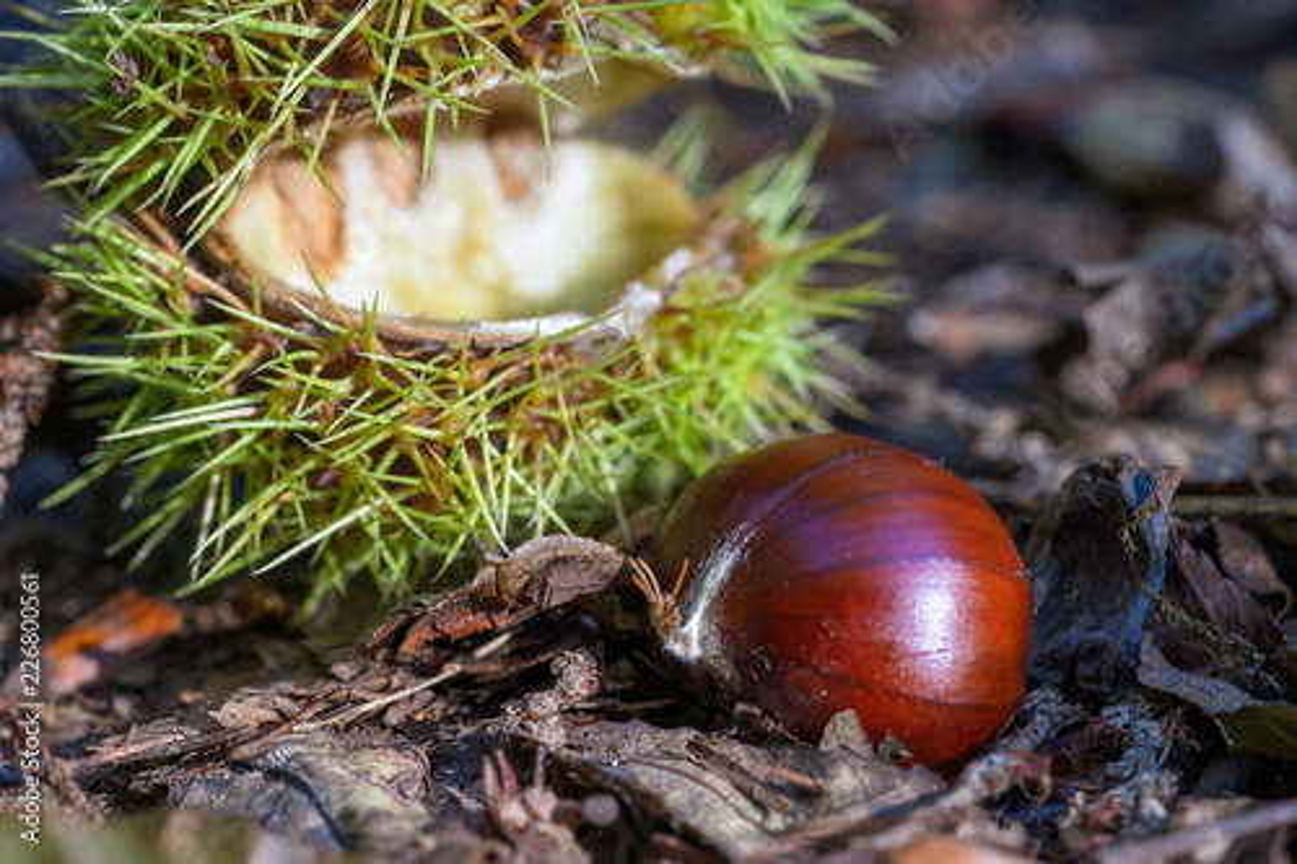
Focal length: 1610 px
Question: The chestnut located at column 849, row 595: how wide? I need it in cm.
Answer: Approx. 2.8 centimeters

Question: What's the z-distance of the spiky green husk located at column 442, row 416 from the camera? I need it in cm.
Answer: Approx. 13.2 centimeters

